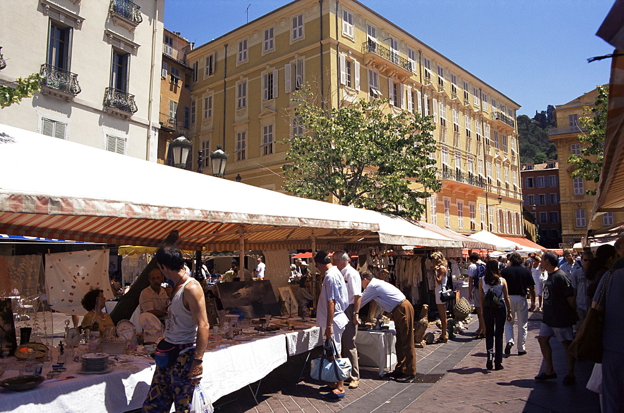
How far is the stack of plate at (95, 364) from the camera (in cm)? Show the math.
Edge pixels: (80, 362), (108, 362)
True size: about 23.1 cm
Size in pixels = 108 - 80 = 28 px
Focal length: about 470 px
Distance from the camera = focal length * true size / size in pixels = 470 * 23.1 / 28 = 387.8 cm
